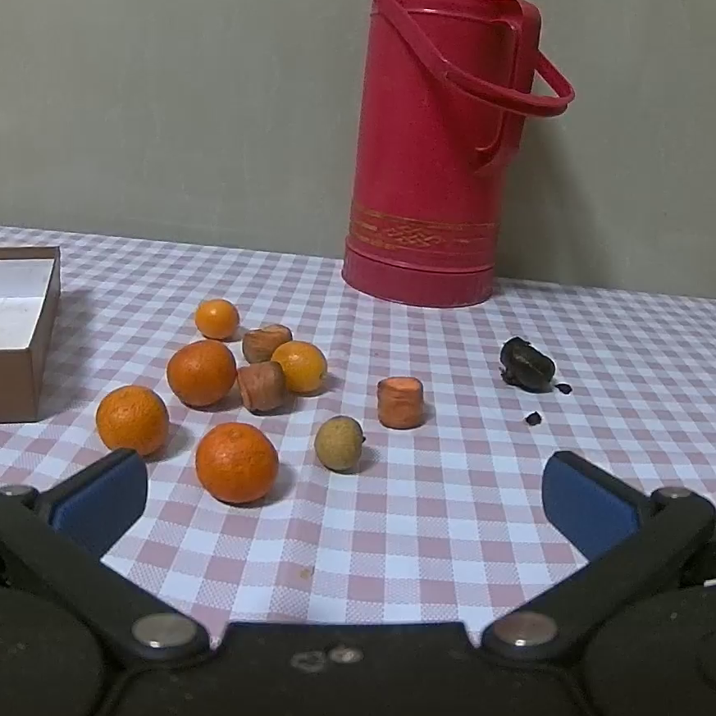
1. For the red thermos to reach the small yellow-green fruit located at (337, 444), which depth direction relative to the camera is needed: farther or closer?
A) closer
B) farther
A
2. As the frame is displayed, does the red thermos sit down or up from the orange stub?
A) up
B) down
A
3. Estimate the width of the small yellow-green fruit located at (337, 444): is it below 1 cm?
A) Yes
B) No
B
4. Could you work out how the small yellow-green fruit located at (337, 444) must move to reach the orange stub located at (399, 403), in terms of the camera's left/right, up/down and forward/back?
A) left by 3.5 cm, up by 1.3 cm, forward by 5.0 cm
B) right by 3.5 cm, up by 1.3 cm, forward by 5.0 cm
B
